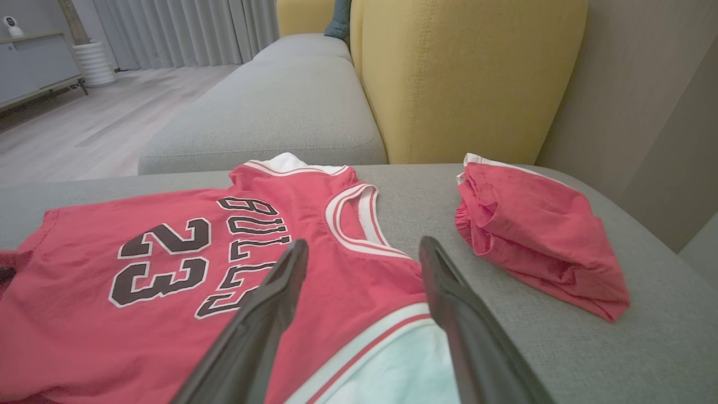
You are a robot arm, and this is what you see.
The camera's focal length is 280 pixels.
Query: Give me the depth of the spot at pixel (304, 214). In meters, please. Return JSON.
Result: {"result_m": 0.301}
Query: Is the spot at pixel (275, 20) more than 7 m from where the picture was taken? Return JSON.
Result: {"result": false}
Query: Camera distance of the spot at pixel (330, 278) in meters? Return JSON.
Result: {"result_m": 0.245}
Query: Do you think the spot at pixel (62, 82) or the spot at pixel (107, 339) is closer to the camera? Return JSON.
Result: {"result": "spot at pixel (107, 339)"}
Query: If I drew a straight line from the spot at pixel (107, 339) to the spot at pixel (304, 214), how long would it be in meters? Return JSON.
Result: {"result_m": 0.194}
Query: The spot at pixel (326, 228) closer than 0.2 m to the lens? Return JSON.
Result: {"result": false}
